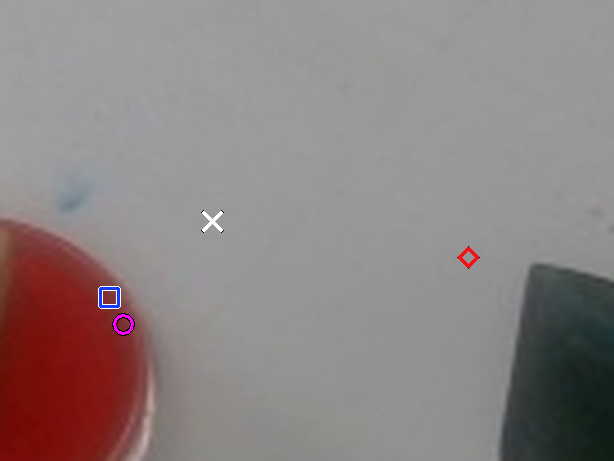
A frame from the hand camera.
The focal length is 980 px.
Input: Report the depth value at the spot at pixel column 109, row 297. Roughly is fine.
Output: 8 in
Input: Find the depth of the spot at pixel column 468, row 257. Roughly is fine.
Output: 10 in
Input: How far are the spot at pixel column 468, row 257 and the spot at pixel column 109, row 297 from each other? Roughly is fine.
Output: 4 in
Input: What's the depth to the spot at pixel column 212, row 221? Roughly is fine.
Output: 9 in
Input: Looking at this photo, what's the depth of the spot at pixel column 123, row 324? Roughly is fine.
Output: 8 in
